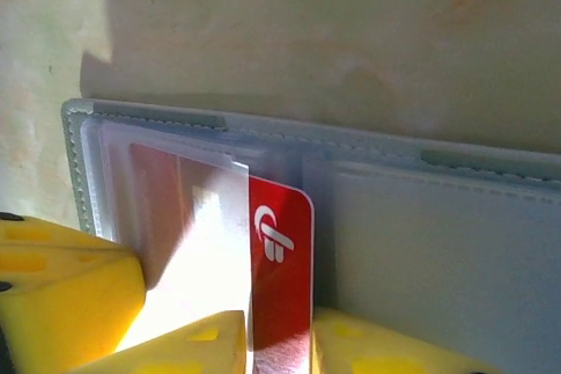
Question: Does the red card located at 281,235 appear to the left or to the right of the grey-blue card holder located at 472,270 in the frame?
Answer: left

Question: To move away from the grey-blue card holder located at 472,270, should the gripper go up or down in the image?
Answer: down

